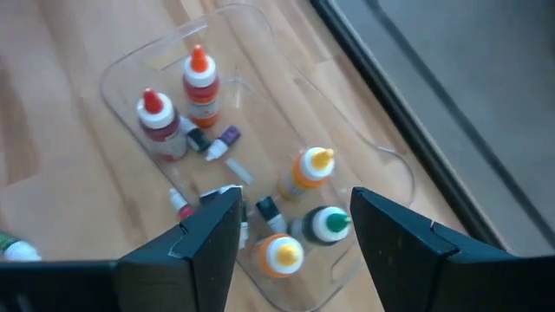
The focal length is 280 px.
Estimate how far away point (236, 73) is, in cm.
37.6
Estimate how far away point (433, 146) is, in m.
0.378
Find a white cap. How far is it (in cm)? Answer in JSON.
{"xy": [154, 120], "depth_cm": 23.4}
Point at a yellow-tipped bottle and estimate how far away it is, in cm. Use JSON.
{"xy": [305, 178], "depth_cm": 25.3}
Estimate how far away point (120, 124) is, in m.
0.324
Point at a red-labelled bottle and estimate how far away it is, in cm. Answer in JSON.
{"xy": [201, 81], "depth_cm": 25.5}
